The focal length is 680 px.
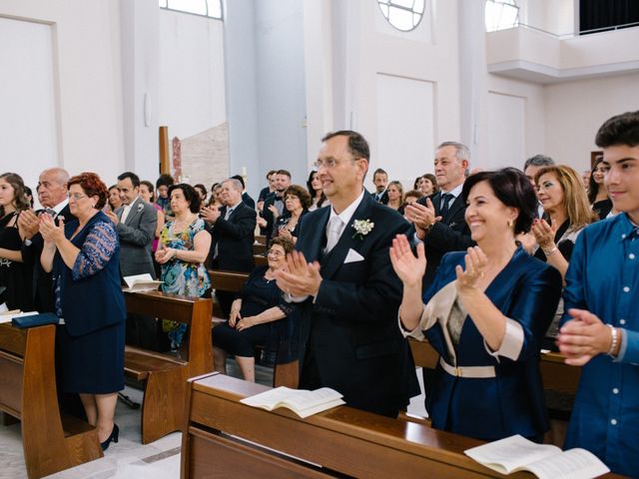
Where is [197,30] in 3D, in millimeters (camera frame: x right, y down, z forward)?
(-2443, -4177, 13539)

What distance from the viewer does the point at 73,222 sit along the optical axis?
13.1 feet

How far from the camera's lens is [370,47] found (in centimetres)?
1328

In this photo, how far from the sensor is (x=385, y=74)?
1371cm

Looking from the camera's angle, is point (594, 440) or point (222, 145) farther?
point (222, 145)

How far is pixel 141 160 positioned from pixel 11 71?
6.90ft

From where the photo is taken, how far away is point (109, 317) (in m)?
3.74

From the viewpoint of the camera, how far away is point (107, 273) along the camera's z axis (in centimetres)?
374

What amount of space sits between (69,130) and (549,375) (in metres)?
8.51

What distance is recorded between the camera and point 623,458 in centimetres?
175

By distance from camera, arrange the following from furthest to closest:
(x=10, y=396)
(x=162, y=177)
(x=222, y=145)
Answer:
(x=222, y=145) > (x=162, y=177) > (x=10, y=396)

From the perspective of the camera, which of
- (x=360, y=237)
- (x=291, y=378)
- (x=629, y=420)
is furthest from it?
(x=291, y=378)

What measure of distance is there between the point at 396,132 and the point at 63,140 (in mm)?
6892

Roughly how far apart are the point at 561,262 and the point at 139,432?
2834 mm

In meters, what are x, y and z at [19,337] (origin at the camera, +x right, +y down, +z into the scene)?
(-1.66, 0.55, 3.76)

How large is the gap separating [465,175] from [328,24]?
8.85 metres

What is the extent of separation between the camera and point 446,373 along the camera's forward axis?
214cm

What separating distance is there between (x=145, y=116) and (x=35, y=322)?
705cm

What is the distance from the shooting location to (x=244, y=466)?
2.26 m

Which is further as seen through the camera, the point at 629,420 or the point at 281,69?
the point at 281,69

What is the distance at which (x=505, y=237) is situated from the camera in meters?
2.12

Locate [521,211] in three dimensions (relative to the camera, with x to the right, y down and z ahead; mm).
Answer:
(642, -90, 2154)
